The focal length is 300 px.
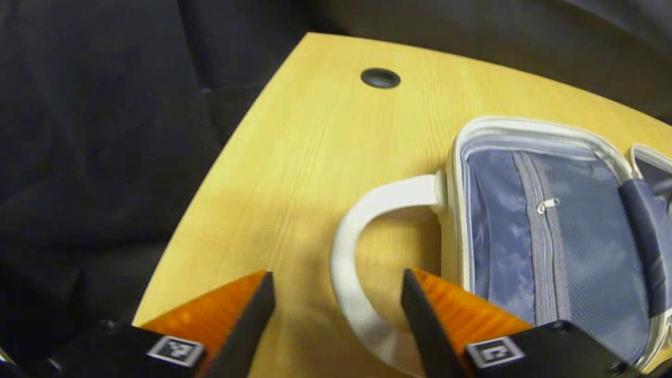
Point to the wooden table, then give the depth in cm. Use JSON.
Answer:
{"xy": [312, 168], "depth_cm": 26.7}

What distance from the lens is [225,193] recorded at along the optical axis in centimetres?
24.5

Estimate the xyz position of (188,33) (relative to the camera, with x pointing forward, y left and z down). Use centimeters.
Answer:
(36.7, 24.3, -27.1)

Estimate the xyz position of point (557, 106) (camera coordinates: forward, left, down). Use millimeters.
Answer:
(343, -341, -132)

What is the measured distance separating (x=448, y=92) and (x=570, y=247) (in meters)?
0.26

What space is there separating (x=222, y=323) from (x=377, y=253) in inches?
5.64

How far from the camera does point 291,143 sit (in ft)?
0.93

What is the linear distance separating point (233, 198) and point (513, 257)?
0.727 feet

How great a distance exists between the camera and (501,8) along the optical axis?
1.020 ft

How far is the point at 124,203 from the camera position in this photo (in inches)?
16.50

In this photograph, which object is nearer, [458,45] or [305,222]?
[305,222]

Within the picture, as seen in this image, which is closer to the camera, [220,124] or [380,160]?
[380,160]

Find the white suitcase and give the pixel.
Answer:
(573,234)

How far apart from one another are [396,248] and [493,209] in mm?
80

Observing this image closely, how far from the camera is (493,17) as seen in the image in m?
0.33

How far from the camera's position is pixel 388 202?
206mm

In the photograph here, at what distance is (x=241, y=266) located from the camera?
0.21 meters

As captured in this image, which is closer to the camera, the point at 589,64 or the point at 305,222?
the point at 305,222

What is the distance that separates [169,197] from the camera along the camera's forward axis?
1.608 feet
